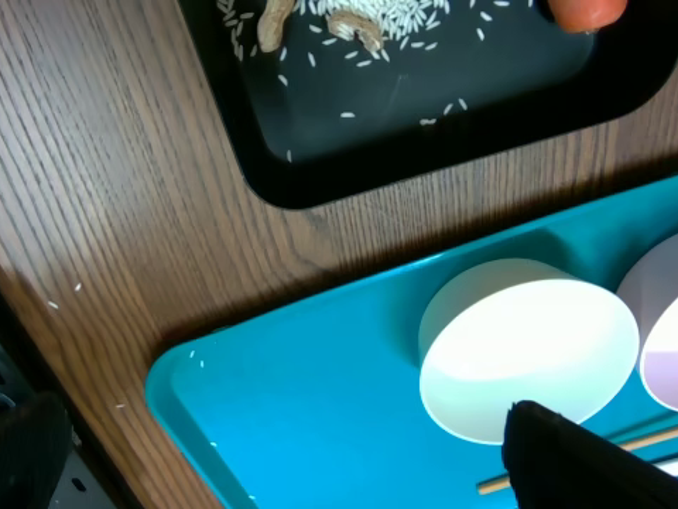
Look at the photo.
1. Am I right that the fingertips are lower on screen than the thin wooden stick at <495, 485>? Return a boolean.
false
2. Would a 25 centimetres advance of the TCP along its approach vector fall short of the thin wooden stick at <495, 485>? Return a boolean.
false
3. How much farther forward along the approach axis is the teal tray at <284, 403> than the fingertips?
18 centimetres
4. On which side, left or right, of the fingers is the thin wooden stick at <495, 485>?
right
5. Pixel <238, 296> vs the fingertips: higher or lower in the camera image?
higher
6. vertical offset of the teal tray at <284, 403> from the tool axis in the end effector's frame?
17 centimetres down
